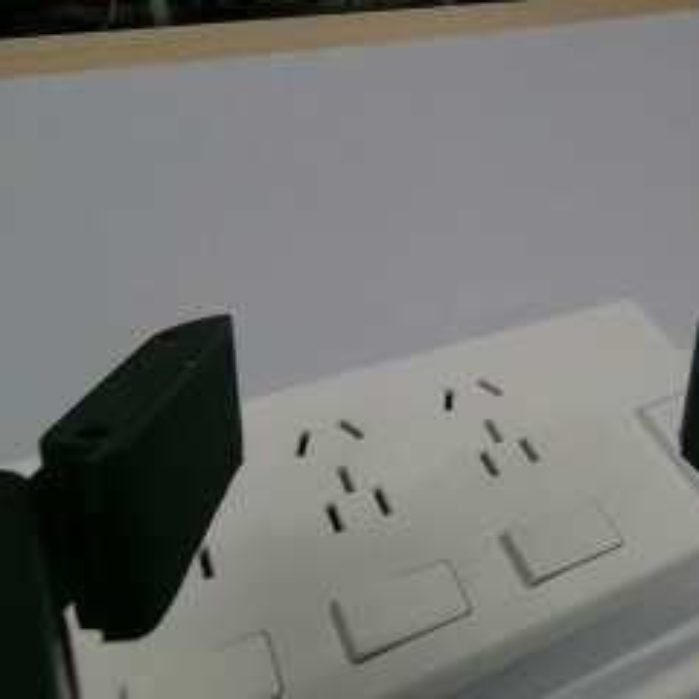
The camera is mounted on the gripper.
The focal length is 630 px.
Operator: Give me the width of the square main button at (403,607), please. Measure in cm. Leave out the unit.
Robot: 1.3
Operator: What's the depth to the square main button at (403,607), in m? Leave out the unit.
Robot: 0.144
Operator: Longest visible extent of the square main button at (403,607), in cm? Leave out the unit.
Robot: 2.9
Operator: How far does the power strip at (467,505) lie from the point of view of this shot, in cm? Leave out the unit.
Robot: 16.4
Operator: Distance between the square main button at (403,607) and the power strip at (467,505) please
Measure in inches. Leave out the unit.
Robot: 1.2
